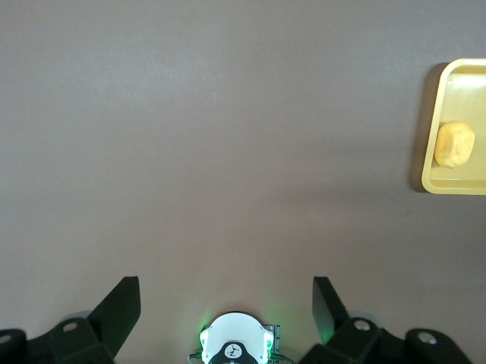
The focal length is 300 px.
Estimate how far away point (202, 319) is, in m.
0.74
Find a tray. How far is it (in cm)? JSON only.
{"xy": [461, 92], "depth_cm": 58.2}
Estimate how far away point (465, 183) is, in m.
0.62
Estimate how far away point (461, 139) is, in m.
0.56
